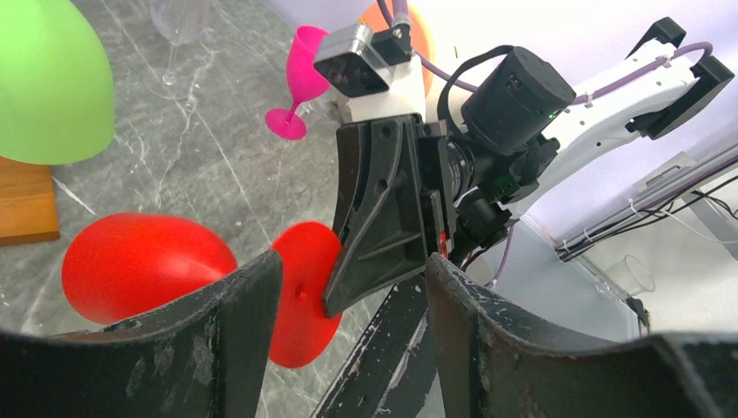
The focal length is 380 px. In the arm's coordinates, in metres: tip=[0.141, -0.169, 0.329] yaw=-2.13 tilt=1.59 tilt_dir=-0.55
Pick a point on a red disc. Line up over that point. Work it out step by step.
Red disc: pixel (305, 246)
Where the gripper would land: (295, 315)
Error right in the image ≈ -0.006 m (measured parallel to the ground, though from here the point appears right of the landing spot)
Error up in the image ≈ 0.029 m
Image right, in the arm's axes = (cos(yaw), sin(yaw)) = (cos(-2.13), sin(-2.13)) = (-0.531, -0.848)
Image up, in the arm's axes = (-sin(yaw), cos(yaw)) = (0.848, -0.531)
Move = error right × image right + error up × image up = -0.006 × (-0.531, -0.848) + 0.029 × (0.848, -0.531) = (0.028, -0.010) m
Target = tip + move = (0.141, -0.169) + (0.028, -0.010) = (0.169, -0.179) m
Length of the move = √(0.028² + (-0.010)²) = 0.030 m
Lined up already (within 0.02 m)? 0.030 ≥ 0.02, so no
